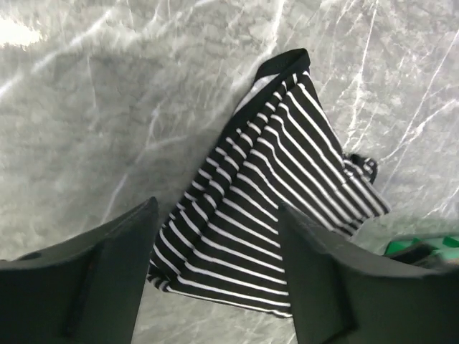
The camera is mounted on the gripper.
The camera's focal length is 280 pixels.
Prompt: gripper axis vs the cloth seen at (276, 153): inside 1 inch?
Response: no

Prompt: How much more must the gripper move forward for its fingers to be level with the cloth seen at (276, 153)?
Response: about 7.4 centimeters

